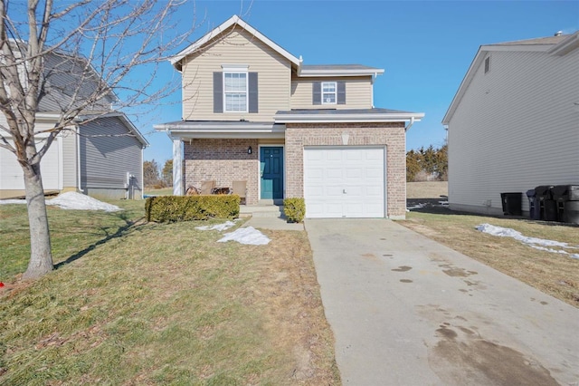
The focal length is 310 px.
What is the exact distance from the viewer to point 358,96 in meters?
14.3

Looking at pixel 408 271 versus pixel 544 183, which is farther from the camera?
pixel 544 183

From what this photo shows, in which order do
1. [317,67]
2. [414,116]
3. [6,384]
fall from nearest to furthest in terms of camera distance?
1. [6,384]
2. [414,116]
3. [317,67]

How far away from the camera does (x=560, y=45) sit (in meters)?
11.0

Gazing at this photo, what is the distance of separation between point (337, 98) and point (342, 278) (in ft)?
36.9

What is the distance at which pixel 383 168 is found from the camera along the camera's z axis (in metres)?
9.92

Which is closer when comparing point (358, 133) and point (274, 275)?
point (274, 275)

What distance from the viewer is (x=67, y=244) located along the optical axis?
637 centimetres

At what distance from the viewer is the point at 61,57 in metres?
5.00

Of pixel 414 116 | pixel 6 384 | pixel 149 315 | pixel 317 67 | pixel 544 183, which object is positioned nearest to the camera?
pixel 6 384

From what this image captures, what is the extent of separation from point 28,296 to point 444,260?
20.7 feet

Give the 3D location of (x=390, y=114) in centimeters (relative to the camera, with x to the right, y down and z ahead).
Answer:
(314, -243, 963)

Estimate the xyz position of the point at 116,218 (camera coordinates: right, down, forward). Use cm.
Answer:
(-554, 82, 991)

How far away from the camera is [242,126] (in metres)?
11.0

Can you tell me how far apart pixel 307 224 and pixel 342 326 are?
5816 millimetres

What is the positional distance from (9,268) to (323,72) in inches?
499

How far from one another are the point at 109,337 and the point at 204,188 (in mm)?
8739

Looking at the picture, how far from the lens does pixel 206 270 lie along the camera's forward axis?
4.95 meters

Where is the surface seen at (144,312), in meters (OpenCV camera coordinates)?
(-1.67, 1.37, 3.57)

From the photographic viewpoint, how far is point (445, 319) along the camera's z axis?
3365 millimetres

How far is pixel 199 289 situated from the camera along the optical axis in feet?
13.7

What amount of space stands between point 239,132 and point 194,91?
10.7 ft

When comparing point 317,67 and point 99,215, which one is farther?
point 317,67
